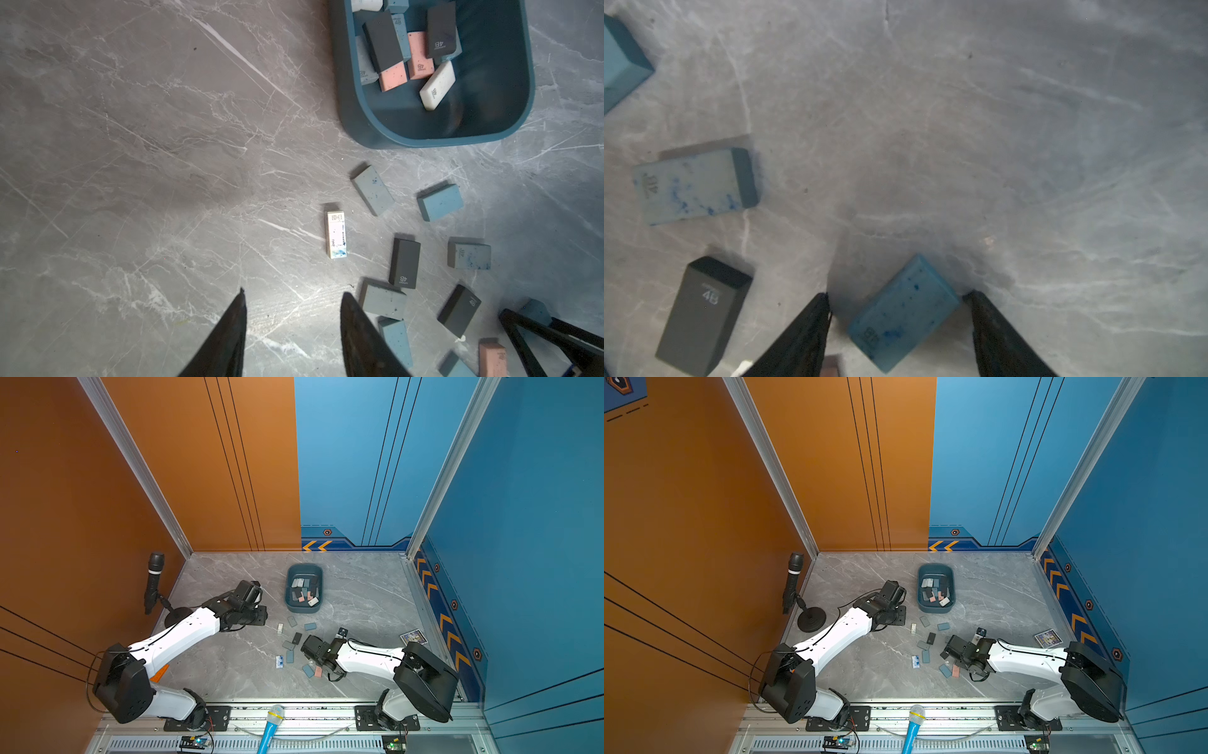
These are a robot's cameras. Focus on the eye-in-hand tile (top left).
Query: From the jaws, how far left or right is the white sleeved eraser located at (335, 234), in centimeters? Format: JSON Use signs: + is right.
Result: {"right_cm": 3.9}
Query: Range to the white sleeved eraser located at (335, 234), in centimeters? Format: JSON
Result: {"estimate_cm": 20.5}
